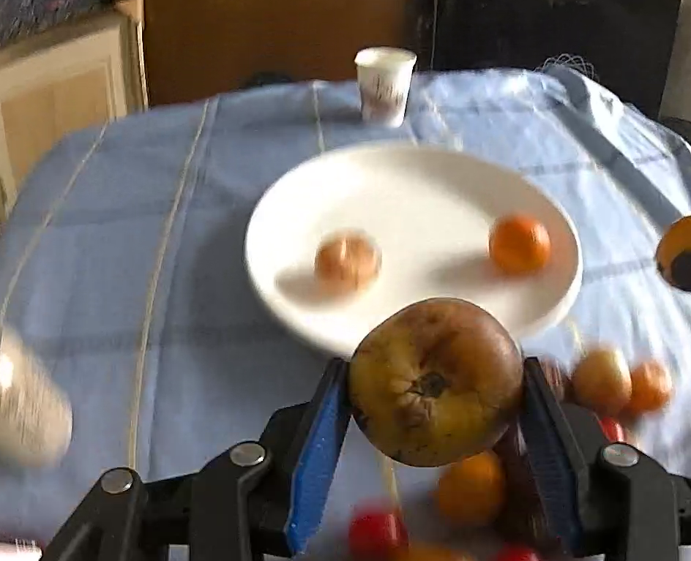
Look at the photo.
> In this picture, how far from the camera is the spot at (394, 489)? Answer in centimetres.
23.2cm
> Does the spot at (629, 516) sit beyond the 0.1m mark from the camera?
no
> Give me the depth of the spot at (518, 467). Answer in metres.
0.194m
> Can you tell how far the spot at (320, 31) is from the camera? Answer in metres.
1.185m
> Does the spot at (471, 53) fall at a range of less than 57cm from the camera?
no
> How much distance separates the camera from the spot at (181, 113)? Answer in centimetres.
58.9cm
